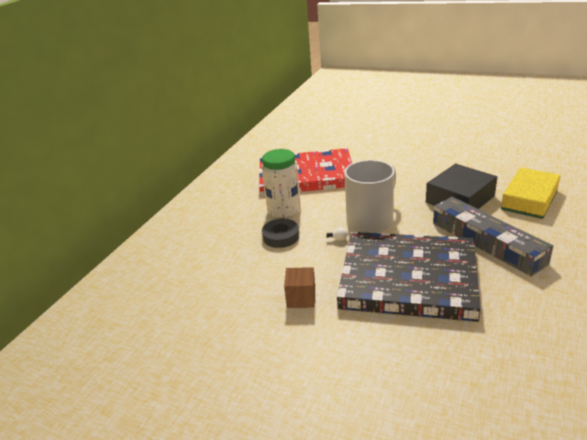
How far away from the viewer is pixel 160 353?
78.2 cm

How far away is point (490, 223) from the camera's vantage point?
3.011 ft

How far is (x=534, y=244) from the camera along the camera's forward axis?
86.1cm

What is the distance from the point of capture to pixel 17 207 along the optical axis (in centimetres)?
86.5

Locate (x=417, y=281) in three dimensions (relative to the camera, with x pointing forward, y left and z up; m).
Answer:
(0.829, -0.188, -0.094)

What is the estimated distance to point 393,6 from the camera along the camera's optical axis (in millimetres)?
1635

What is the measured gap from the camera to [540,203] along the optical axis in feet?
3.174

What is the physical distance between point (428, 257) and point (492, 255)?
11.5 centimetres

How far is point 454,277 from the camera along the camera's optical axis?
2.725 feet

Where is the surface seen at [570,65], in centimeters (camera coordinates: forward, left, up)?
(153.2, -76.7, 42.9)

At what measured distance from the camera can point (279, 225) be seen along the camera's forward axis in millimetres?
1009

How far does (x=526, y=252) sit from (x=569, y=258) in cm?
9.5

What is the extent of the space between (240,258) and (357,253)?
0.209 meters

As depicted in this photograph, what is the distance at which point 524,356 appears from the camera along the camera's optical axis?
727 millimetres

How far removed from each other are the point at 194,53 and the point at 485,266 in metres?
0.793

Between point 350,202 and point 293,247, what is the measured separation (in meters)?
0.132

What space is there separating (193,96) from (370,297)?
704mm

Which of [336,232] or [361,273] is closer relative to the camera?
[361,273]

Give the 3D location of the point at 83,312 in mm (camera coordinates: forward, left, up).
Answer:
(872, 344, -151)
